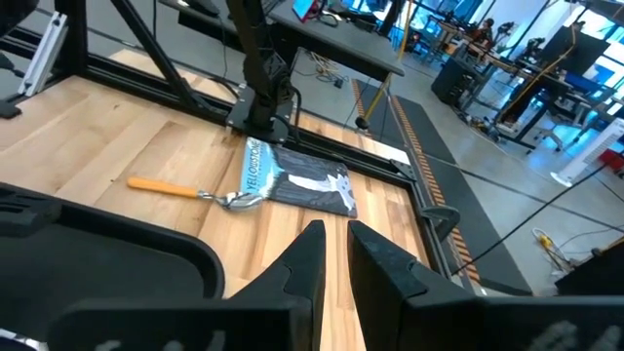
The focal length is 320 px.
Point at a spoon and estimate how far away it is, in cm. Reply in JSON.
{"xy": [237, 201], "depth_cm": 49.0}
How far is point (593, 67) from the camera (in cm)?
388.9
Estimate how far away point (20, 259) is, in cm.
32.6
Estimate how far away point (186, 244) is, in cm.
39.0
